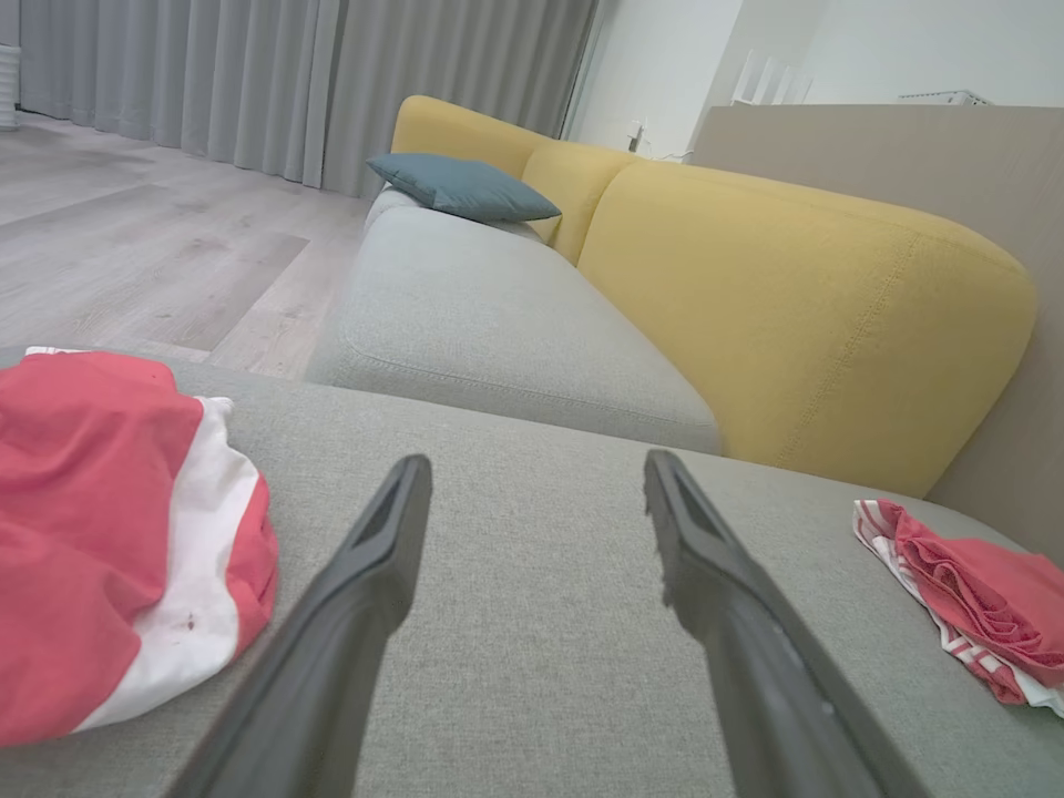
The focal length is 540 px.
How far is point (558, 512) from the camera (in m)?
0.36
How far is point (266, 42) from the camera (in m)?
2.98
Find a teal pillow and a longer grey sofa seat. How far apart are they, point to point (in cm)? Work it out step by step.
Teal pillow: pixel (458, 186), depth ≈ 161.9 cm
Longer grey sofa seat: pixel (541, 699), depth ≈ 23.8 cm
Offset in the image plane ≈ 86.5 cm
Depth offset = 161.9 - 23.8 = 138.1 cm
Straight-line distance = √(offset in the image plane² + depth offset²) = √(86.5² + 138.1²) = 163.0 cm
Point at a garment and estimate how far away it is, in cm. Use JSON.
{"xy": [53, 544], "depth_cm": 18.0}
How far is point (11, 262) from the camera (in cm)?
126.8
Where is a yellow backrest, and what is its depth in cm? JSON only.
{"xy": [837, 311], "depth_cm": 68.2}
